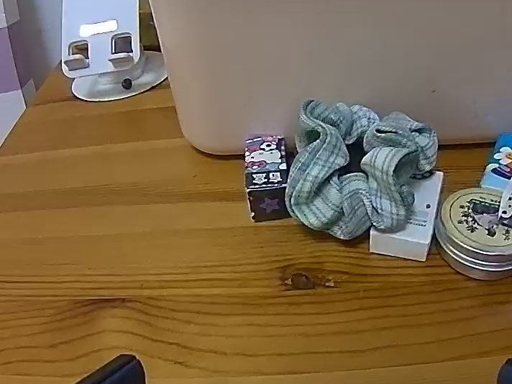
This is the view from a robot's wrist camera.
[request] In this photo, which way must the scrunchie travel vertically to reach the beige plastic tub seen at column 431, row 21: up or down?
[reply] Up.
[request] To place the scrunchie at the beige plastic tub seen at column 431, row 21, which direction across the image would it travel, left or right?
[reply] Right.
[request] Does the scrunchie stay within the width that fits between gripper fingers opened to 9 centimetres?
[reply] Yes.
